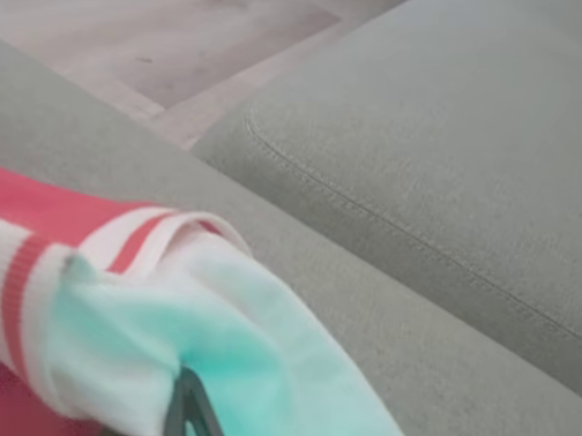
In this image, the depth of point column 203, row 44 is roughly 155 cm.
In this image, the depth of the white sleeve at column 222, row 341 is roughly 10 cm.
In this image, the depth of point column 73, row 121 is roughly 29 cm.
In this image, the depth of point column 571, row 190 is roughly 55 cm.
